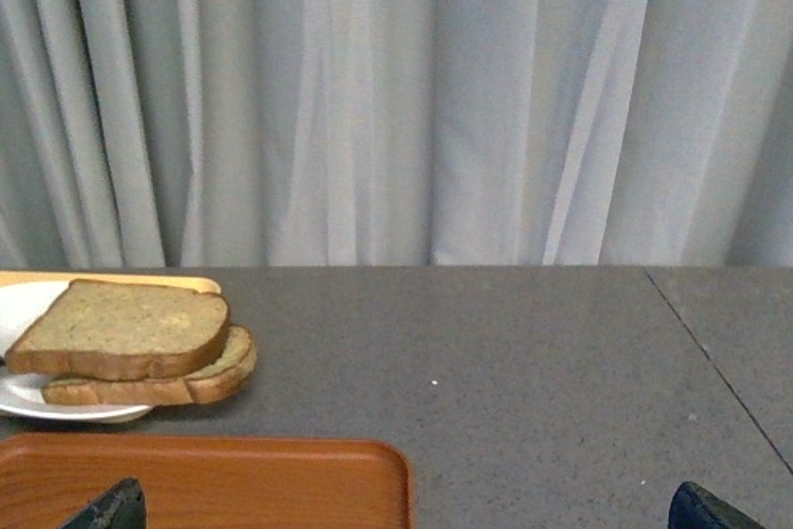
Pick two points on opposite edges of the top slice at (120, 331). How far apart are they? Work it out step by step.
True span ≈ 15.1 cm
Edges: (31, 324), (225, 340)
Span in the image = sqrt((225 - 31)^2 + (340 - 324)^2) = 195 px
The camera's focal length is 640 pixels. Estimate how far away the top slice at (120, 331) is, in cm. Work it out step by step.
Distance from the camera = focal length * true span / span in the image = 640 * 15.1 / 195 = 49.6 cm
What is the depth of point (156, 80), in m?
0.606
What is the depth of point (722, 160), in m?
0.630
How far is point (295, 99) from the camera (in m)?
0.591
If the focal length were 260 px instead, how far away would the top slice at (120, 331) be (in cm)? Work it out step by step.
Distance from the camera = focal length * true span / span in the image = 260 * 15.1 / 195 = 20.1 cm
